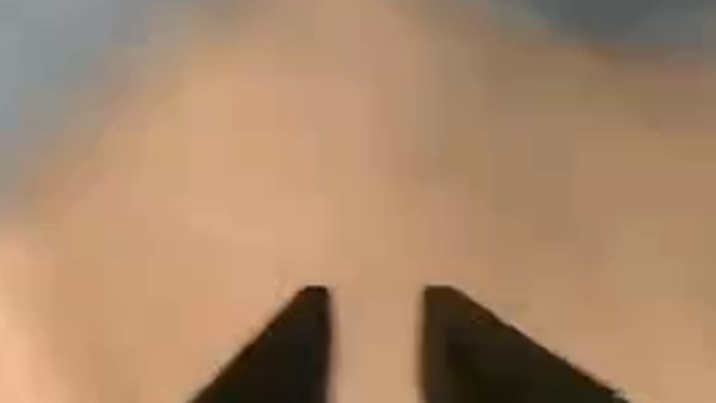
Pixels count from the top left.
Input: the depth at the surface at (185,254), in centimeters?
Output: The distance between the lens and the surface at (185,254) is 15.7 cm.
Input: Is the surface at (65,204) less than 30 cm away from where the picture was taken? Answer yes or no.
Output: Yes
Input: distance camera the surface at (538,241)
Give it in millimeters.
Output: Looking through the camera, the surface at (538,241) is about 132 mm away.
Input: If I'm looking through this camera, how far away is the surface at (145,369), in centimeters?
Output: Measured from the camera, the surface at (145,369) is 16.4 cm away.
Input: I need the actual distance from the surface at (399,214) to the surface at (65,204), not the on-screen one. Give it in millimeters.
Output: A string stretched from the surface at (399,214) to the surface at (65,204) would measure 69 mm.
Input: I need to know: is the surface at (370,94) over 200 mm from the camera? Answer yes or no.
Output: No
